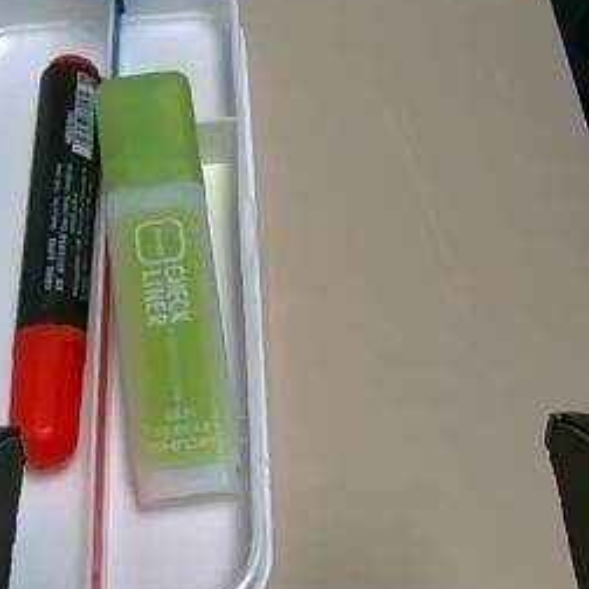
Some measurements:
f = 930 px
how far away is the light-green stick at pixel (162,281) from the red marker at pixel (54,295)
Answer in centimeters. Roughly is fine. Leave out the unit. 3
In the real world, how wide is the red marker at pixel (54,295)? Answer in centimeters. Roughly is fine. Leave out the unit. 2
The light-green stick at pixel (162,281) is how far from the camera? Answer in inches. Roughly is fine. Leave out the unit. 9
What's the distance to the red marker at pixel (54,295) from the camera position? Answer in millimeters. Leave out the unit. 228
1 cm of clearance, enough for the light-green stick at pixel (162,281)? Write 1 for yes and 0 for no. 0
